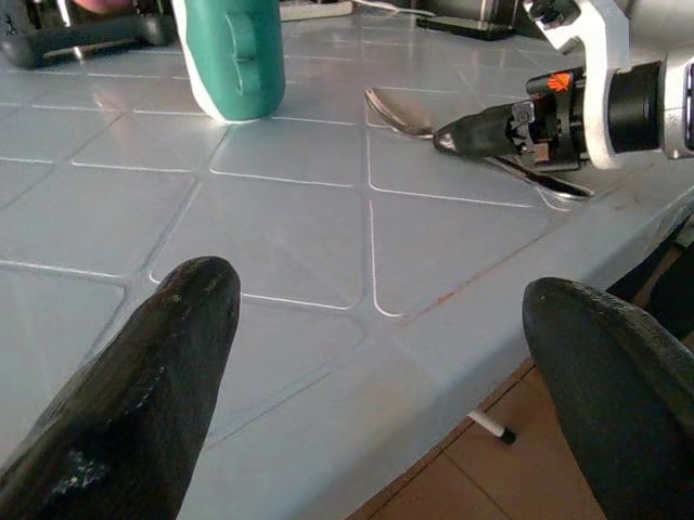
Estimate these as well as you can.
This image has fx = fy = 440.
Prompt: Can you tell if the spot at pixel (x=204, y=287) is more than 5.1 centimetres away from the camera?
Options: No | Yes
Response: Yes

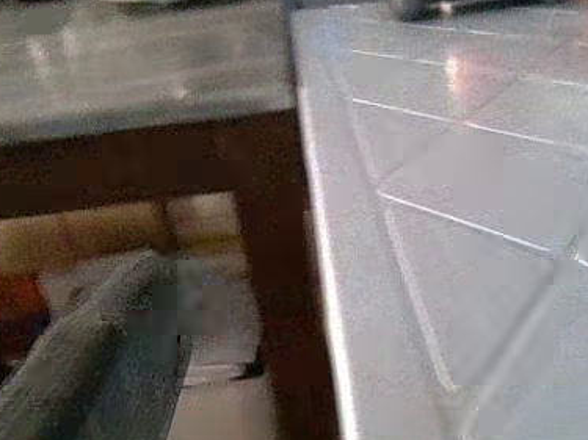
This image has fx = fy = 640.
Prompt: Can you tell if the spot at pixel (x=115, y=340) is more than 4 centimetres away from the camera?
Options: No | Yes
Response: Yes

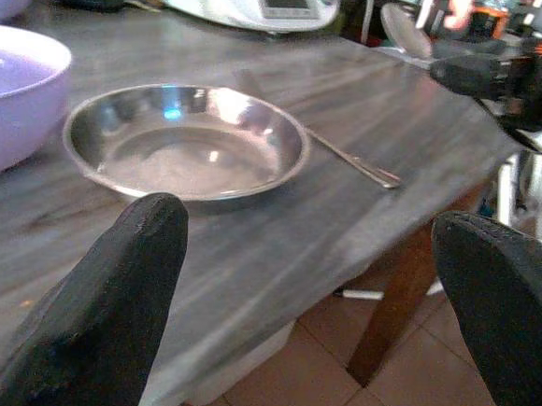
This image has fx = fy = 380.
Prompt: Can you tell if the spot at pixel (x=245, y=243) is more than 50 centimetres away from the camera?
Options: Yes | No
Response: No

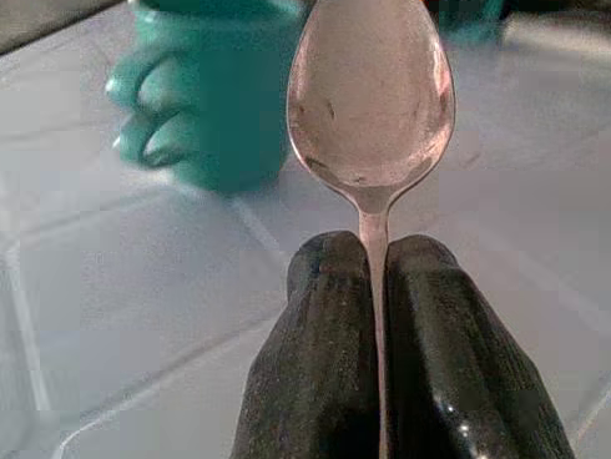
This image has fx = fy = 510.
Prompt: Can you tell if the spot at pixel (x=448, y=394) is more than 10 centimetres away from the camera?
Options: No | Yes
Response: No

